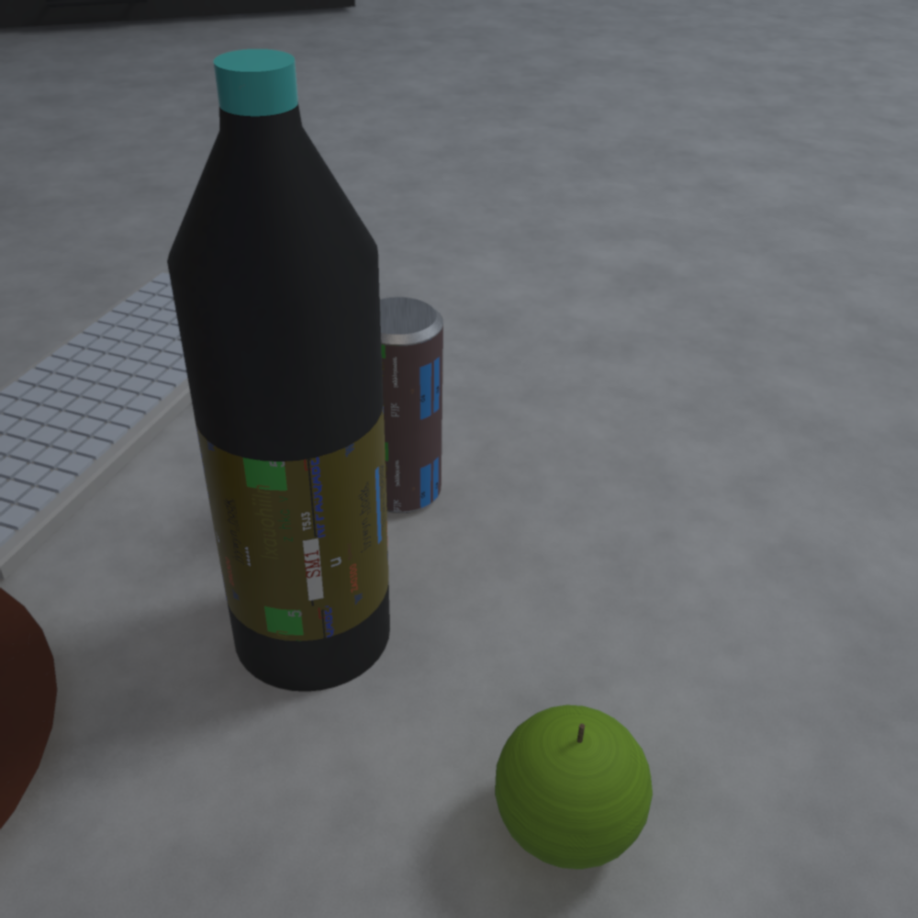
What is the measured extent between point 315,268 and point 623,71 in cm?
120.5

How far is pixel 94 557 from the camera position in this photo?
597 millimetres

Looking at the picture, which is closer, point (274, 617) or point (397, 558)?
point (274, 617)

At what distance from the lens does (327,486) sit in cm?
43.9

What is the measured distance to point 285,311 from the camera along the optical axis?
0.38 metres

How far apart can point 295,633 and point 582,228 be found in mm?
634

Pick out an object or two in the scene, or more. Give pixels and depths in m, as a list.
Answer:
- can [411,402]: 0.579 m

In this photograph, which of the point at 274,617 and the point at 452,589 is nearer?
the point at 274,617

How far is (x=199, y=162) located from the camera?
111.4 centimetres

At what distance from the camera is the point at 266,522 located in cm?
44.7

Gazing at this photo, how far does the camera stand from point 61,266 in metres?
0.90

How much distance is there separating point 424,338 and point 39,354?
1.271 ft

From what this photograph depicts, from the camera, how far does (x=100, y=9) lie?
1.55 m

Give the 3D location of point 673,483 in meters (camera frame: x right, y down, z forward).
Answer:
(0.147, 0.017, 0.666)

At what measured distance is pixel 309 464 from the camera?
1.404 feet

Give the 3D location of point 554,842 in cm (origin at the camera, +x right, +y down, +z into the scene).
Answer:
(4.0, 16.1, 41.0)

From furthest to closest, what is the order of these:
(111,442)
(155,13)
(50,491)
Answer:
(155,13) > (111,442) > (50,491)

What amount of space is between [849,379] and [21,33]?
139.0cm
